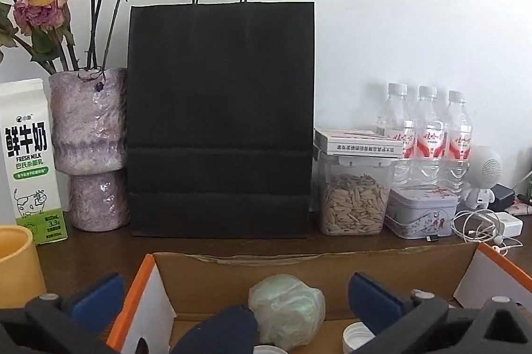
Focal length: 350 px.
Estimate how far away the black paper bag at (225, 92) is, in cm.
47.0
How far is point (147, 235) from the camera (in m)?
0.500
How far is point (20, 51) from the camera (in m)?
0.524
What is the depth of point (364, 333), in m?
0.266
